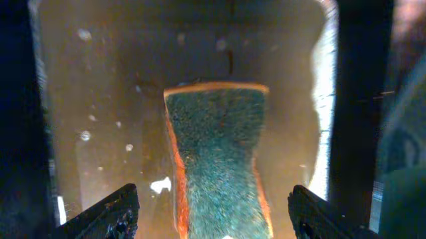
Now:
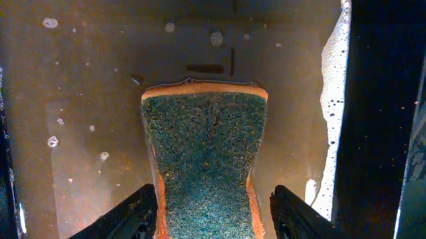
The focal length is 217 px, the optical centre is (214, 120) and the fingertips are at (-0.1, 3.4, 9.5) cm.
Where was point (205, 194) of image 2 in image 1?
[218, 175]
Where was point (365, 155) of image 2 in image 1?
[352, 141]
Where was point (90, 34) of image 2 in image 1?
[115, 43]
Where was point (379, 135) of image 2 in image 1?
[363, 121]
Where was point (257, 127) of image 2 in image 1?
[259, 116]
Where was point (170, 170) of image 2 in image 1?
[190, 154]
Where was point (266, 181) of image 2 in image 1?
[269, 165]
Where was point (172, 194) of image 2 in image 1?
[191, 173]
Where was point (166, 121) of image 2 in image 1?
[186, 113]
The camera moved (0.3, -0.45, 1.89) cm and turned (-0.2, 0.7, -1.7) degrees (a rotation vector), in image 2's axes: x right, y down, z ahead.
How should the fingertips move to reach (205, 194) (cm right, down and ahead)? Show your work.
Same point in image 1: (218, 175)
Lens distortion: small
Without the rotation = (218, 175) rotated by (0.2, -0.7, 1.7) degrees = (214, 174)
Parallax in y = 174 − 194 = -20 px
Pixels from centre = 174 − 120 = 54 px
Depth = (focal length × move down − pixels from centre × move ahead) / parallax = (217 × (-0.45) − 54 × 1.89) / (-20) = (-97.65 − 102.06) / (-20) = -199.71 / (-20) = 10.0 cm
Right of the camera = (x − centre x) × depth / focal length = (205 − 214) × 10.0 / 217 = -0.4 cm
Down from the camera = (y − centre y) × depth / focal length = (194 − 120) × 10.0 / 217 = 3.4 cm
Offset = (right, down, depth) − fingertips = (-0.4, 3.4, 10.0) − (-0.1, 3.4, 9.5) = (-0.3, 0.0, 0.5) cm
Would closing now pinch that exact spot? yes
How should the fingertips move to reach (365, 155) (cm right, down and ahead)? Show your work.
Same point in image 1: (352, 141)
Lens distortion: small
Without the rotation = (352, 141) rotated by (0.2, -0.7, 1.7) degrees = (348, 144)
Parallax in x = 348 − 365 = -17 px
Pixels from centre = 348 − 214 = 134 px
Depth = (focal length × move right − pixels from centre × move ahead) / parallax = (217 × 0.3 − 134 × 1.89) / (-17) = (65.1 − 253.26) / (-17) = -188.16 / (-17) = 11.1 cm
Right of the camera = (x − centre x) × depth / focal length = (365 − 214) × 11.1 / 217 = 7.7 cm
Down from the camera = (y − centre y) × depth / focal length = (155 − 120) × 11.1 / 217 = 1.8 cm
Offset = (right, down, depth) − fingertips = (7.7, 1.8, 11.1) − (-0.1, 3.4, 9.5) = (7.8, -1.6, 1.6) cm
Would closing now pinch that exact spot? no
